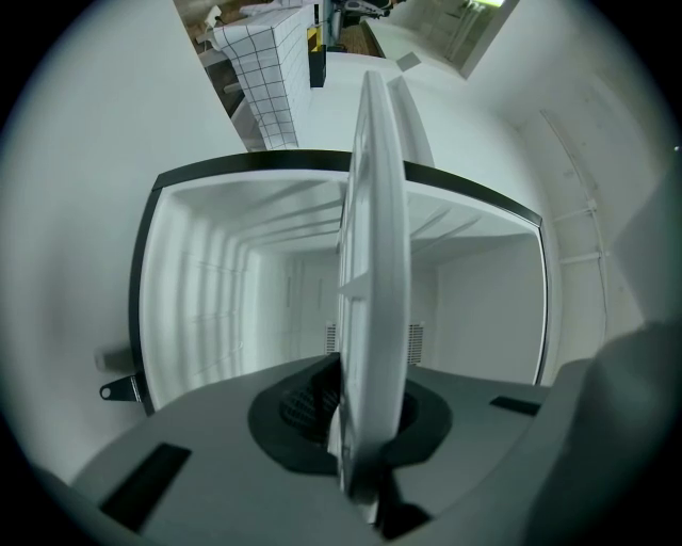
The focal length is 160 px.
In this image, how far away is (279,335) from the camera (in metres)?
0.28

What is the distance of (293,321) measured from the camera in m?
0.29

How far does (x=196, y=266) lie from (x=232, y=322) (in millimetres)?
115

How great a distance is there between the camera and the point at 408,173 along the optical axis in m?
0.10

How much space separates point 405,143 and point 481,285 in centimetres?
112.7

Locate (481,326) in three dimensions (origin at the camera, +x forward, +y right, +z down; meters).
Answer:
(0.201, 0.224, 0.086)

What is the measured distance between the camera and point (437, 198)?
0.362 ft

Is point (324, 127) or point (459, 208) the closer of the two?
point (459, 208)

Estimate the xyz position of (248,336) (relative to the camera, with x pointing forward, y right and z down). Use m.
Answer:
(0.263, -0.170, 0.118)

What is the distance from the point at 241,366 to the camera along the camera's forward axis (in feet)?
0.78

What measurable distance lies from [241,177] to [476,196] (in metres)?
0.19

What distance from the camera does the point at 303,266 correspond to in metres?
0.29

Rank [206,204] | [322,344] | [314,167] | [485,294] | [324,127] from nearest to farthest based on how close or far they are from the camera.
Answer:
[314,167] < [206,204] < [485,294] < [322,344] < [324,127]

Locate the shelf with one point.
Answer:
(373, 268)

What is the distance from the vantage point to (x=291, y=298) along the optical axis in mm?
289

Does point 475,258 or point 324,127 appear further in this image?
point 324,127

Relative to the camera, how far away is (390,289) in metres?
0.05

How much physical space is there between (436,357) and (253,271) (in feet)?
1.33
